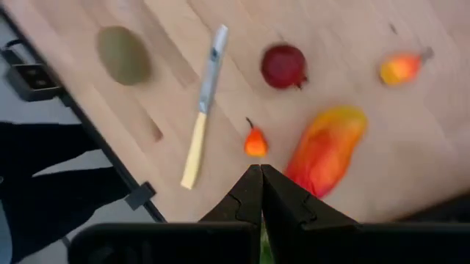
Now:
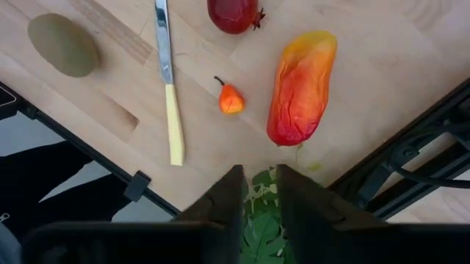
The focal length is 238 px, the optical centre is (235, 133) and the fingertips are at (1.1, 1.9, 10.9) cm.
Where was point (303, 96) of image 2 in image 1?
[325, 162]
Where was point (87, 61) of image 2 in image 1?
[136, 73]
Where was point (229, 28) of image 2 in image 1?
[273, 82]
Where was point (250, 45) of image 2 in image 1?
[287, 99]
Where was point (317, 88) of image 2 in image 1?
[339, 159]
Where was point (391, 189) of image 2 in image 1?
out of view
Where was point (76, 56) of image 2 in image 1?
[129, 67]
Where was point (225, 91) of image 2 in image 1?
[253, 134]
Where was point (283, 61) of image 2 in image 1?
[314, 125]
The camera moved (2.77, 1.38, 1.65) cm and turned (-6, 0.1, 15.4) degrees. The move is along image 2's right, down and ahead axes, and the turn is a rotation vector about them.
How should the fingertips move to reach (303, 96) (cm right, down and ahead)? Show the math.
In image 1: (325, 162)
Lens distortion: small
Without the rotation = (325, 162) rotated by (6, -0.1, -15.4) degrees = (325, 112)
Disparity in x = 325 − 303 = 22 px
Pixels from centre = 325 − 235 = 90 px
Depth = (focal length × move right − pixels from centre × move ahead) ÷ disparity = (238 × 2.77 − 90 × 1.65) ÷ 22 = (659.26 − 148.5) ÷ 22 = 510.76 ÷ 22 = 23.2 cm
Right of the camera = (x − centre x) × depth ÷ focal length = (303 − 235) × 23.2 ÷ 238 = 6.6 cm
Down from the camera = (y − centre y) × depth ÷ focal length = (96 − 133) × 23.2 ÷ 238 = -3.6 cm
From the fingertips = (right, down, depth) − fingertips = (6.6, -3.6, 23.2) − (1.1, 1.9, 10.9) = (5.5, -5.5, 12.3) cm
Between the fingers? no
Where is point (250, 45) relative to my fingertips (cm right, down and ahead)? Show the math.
In image 1: (287, 99)
Lens distortion: small
Without the rotation = (287, 99) rotated by (6, -0.1, -15.4) degrees = (273, 60)
Disparity in x = 273 − 250 = 23 px
Pixels from centre = 273 − 235 = 38 px
Depth = (focal length × move right − pixels from centre × move ahead) ÷ disparity = (238 × 2.77 − 38 × 1.65) ÷ 23 = (659.26 − 62.7) ÷ 23 = 596.56 ÷ 23 = 25.9 cm
Right of the camera = (x − centre x) × depth ÷ focal length = (250 − 235) × 25.9 ÷ 238 = 1.6 cm
Down from the camera = (y − centre y) × depth ÷ focal length = (45 − 133) × 25.9 ÷ 238 = -9.6 cm
From the fingertips = (right, down, depth) − fingertips = (1.6, -9.6, 25.9) − (1.1, 1.9, 10.9) = (0.5, -11.5, 15.0) cm
Between the fingers? no
